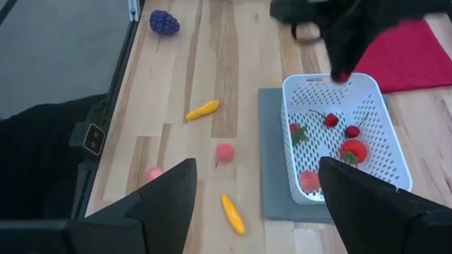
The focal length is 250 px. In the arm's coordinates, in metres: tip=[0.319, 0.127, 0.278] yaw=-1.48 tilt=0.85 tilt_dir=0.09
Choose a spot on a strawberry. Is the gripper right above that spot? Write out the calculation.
Strawberry: pixel (353, 148)
Spot straight below the gripper: (241, 228)
Error right in the picture ≈ 0.175 m
Error up in the picture ≈ 0.113 m
Picture right, in the arm's axes = (cos(yaw), sin(yaw)) = (cos(-1.48), sin(-1.48)) = (0.091, -0.996)
Picture up, in the arm's axes = (-sin(yaw), cos(yaw)) = (0.996, 0.091)
Move = error right × picture right + error up × picture up = 0.175 × (0.091, -0.996) + 0.113 × (0.996, 0.091) = (0.128, -0.164) m
Target = tip + move = (0.319, 0.127) + (0.128, -0.164) = (0.447, -0.037) m
Length of the move = √(0.128² + (-0.164)²) = 0.208 m
Lined up (within 0.02 m)? 0.208 ≥ 0.02, so no
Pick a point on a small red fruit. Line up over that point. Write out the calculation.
Small red fruit: pixel (309, 178)
Spot straight below the gripper: (241, 228)
Error right in the picture ≈ 0.102 m
Error up in the picture ≈ 0.067 m
Picture right, in the arm's axes = (cos(yaw), sin(yaw)) = (cos(-1.48), sin(-1.48)) = (0.091, -0.996)
Picture up, in the arm's axes = (-sin(yaw), cos(yaw)) = (0.996, 0.091)
Move = error right × picture right + error up × picture up = 0.102 × (0.091, -0.996) + 0.067 × (0.996, 0.091) = (0.076, -0.095) m
Target = tip + move = (0.319, 0.127) + (0.076, -0.095) = (0.395, 0.032) m
Length of the move = √(0.076² + (-0.095)²) = 0.122 m
Lined up to begin with (within 0.02 m)? 0.122 ≥ 0.02, so no
